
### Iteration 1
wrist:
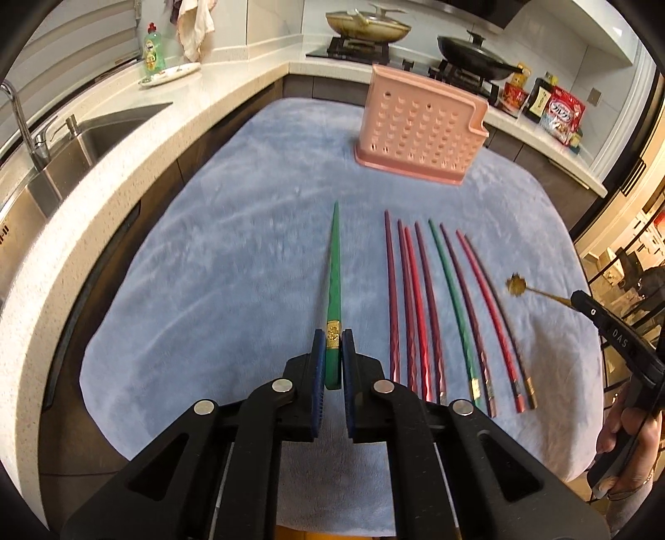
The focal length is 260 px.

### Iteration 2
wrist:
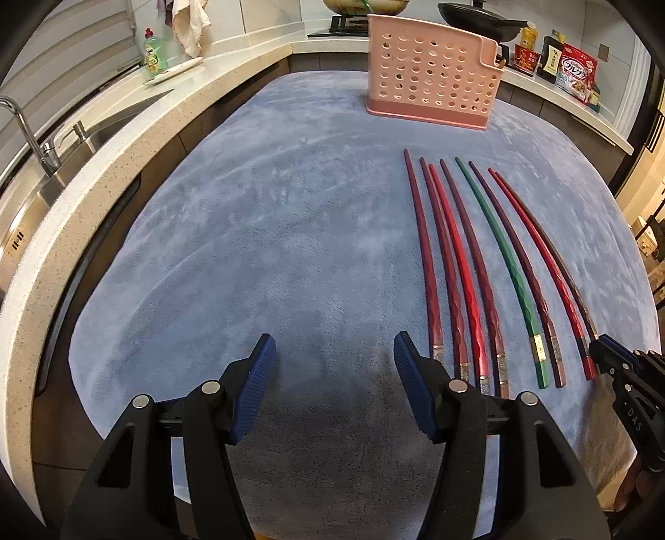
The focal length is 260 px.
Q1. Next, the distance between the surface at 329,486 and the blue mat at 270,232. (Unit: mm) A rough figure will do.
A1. 178 mm

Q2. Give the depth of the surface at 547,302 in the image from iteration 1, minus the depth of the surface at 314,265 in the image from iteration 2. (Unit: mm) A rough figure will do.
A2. 95 mm

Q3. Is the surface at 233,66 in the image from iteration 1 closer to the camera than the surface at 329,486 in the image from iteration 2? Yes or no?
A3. no

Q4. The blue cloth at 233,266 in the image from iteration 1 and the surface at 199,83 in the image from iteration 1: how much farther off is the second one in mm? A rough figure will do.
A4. 181 mm

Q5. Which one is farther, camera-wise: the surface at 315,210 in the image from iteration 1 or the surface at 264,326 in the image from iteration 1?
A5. the surface at 315,210 in the image from iteration 1

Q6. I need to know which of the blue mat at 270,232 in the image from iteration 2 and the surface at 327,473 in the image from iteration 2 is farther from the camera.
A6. the blue mat at 270,232 in the image from iteration 2

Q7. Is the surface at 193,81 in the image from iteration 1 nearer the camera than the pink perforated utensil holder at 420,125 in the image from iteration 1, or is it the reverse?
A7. the pink perforated utensil holder at 420,125 in the image from iteration 1

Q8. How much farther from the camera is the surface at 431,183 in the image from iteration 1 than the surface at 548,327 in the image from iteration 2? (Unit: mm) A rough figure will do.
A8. 224 mm

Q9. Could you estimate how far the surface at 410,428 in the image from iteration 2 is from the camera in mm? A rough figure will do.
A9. 119 mm

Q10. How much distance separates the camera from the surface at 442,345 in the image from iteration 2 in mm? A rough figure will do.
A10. 143 mm

